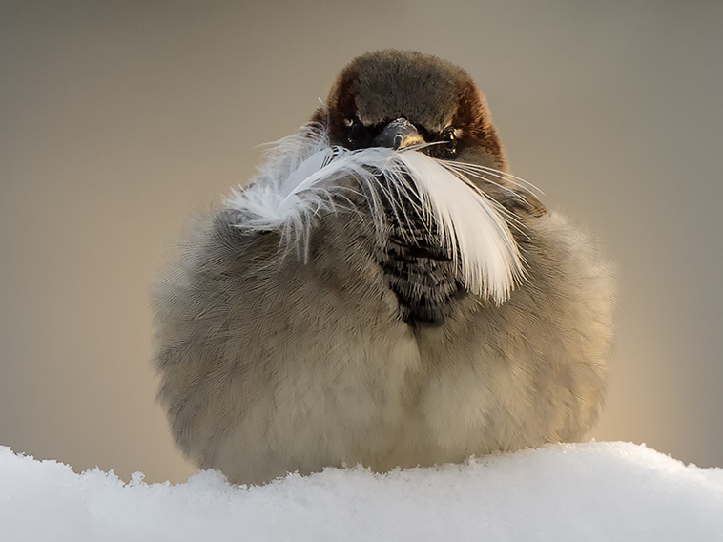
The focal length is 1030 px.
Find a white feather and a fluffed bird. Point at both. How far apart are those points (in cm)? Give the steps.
White feather: pixel (382, 192), depth ~ 17.3 cm
Fluffed bird: pixel (383, 294), depth ~ 16.8 cm
Gap across the image ~ 1.7 cm
Depth gap = 17.3 - 16.8 = 0.5 cm
Total distance = sqrt(gap across the image**2 + depth gap**2) = sqrt(1.7**2 + 0.5**2) = 1.8 cm
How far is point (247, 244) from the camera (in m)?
0.180
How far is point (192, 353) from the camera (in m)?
0.181
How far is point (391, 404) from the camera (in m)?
0.168
